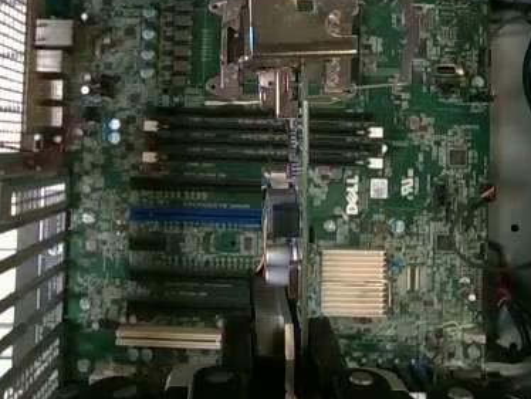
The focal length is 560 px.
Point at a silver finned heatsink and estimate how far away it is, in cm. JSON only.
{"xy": [349, 283], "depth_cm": 38.0}
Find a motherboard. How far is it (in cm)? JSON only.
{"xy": [411, 146], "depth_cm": 38.4}
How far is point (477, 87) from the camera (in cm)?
38.3
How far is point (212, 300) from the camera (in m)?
0.38
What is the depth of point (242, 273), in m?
0.38
